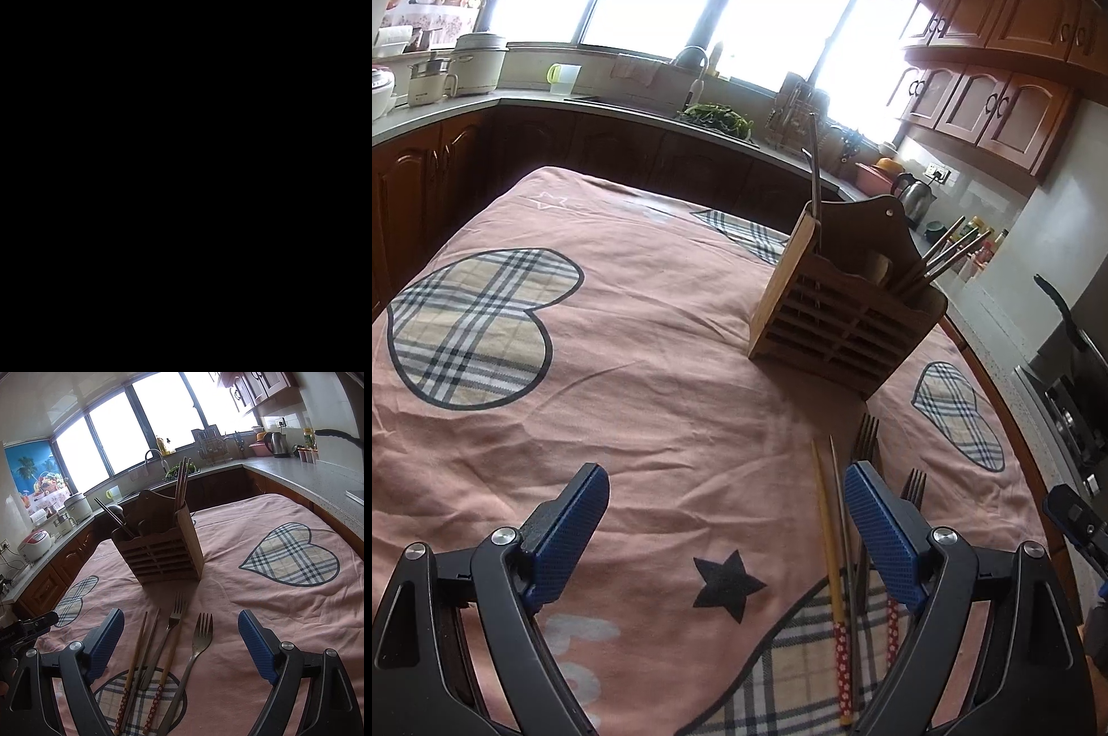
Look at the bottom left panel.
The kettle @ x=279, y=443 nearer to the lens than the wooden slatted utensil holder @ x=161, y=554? No
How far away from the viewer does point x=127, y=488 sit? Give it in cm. 187.2 centimeters
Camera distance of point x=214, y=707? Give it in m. 0.132 meters
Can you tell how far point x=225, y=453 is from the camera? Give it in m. 1.427 meters
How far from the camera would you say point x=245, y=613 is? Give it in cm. 10.8 centimeters
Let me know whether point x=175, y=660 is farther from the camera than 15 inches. No
